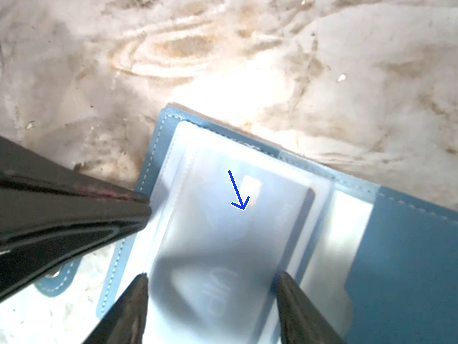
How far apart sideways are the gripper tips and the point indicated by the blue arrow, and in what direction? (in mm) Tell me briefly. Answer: My estimate is 13 millimetres to the right.
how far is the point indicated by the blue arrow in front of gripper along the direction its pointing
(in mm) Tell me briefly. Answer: Roughly 16 millimetres.
